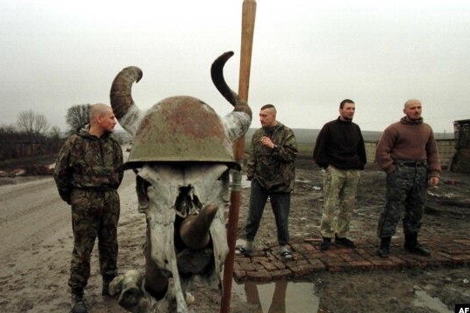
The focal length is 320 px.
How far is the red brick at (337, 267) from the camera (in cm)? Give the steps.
Edges: (327, 267), (349, 266)
Physical span ≈ 32.2 cm
Span in pixels = √((349 − 327)² + (267 − 266)²) = 22 px
Depth = focal length × physical span ÷ span in pixels = 320 × 32.2 ÷ 22 = 468.4 cm
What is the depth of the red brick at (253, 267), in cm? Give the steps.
Edges: (241, 266), (263, 267)
Physical span ≈ 34.0 cm
Span in pixels = √((263 − 241)² + (267 − 266)²) = 22 px
Depth = focal length × physical span ÷ span in pixels = 320 × 34.0 ÷ 22 = 494.5 cm
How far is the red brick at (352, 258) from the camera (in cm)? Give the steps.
Edges: (340, 256), (364, 259)
Physical span ≈ 39.5 cm
Span in pixels = √((364 − 340)² + (259 − 256)²) = 24 px
Depth = focal length × physical span ÷ span in pixels = 320 × 39.5 ÷ 24 = 526.7 cm
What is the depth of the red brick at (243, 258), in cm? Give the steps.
Edges: (234, 258), (251, 259)
Physical span ≈ 26.8 cm
Span in pixels = √((251 − 234)² + (259 − 258)²) = 17 px
Depth = focal length × physical span ÷ span in pixels = 320 × 26.8 ÷ 17 = 504.5 cm
